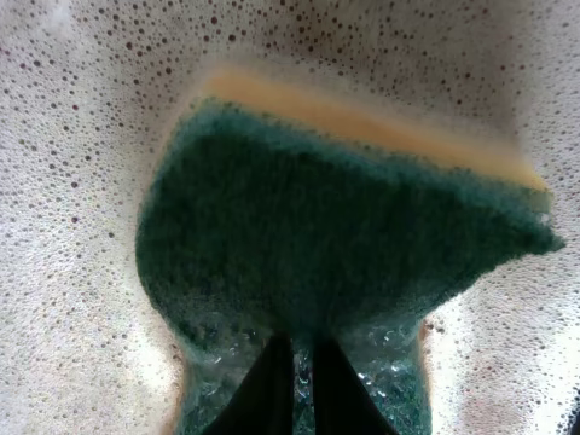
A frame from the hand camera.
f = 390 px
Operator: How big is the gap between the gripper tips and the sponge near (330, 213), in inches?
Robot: 1.5
